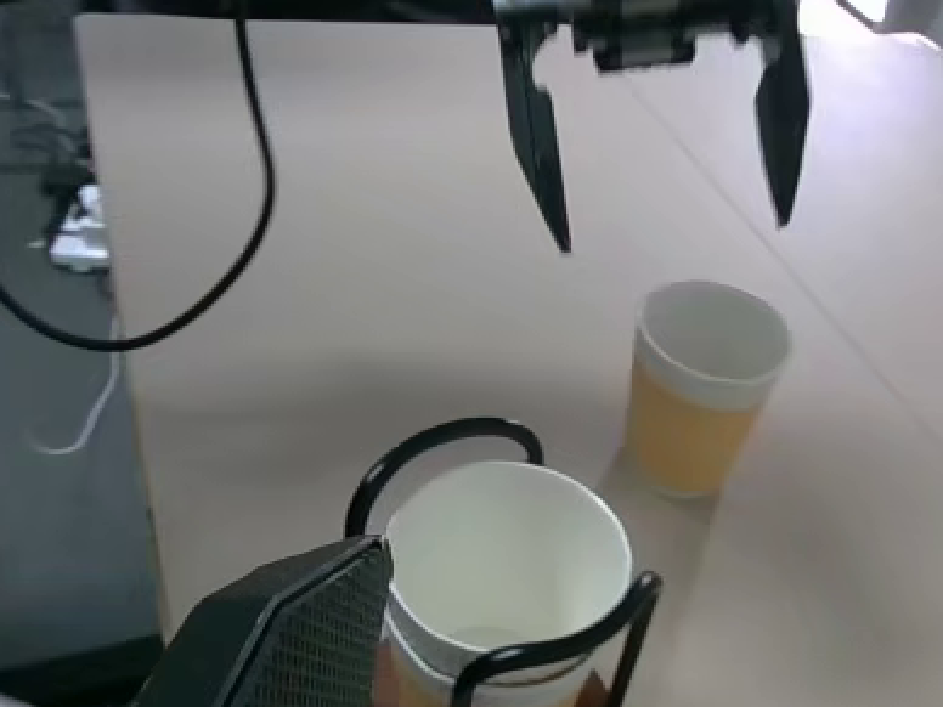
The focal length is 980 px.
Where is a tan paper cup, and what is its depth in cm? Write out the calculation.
Position in the image: (710, 351)
Opposite edges: (644, 473), (735, 291)
Apparent size = sqrt((735 - 644)**2 + (473 - 291)**2) = 203 px
Real size ~ 9.5 cm
Distance = focal length * real size / apparent size = 980 * 9.5 / 203 = 45.9 cm
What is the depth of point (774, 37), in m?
0.337
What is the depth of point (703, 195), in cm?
68.0
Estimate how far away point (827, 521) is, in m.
0.472
